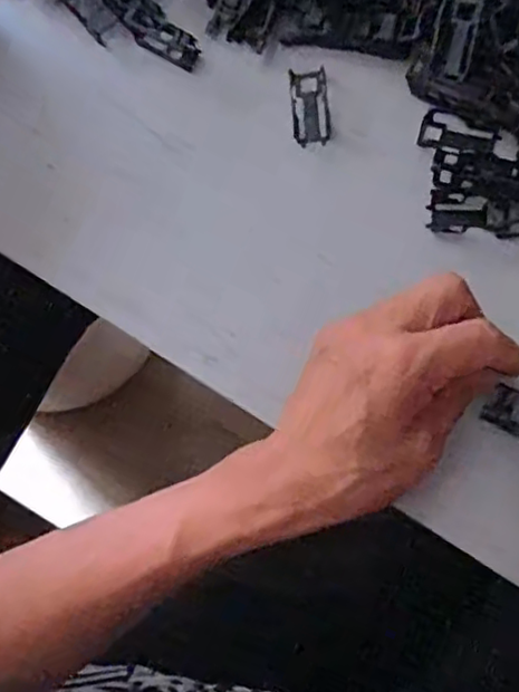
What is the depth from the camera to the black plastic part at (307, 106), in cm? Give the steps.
Edges: (307, 72), (313, 143)
Real span across the view ≈ 3.7 cm
Apparent span = √((313 − 307)² + (143 − 72)²) = 71 px
Focal length ≈ 700 px
Distance = focal length × real span / apparent span = 700 × 3.7 / 71 = 36.5 cm
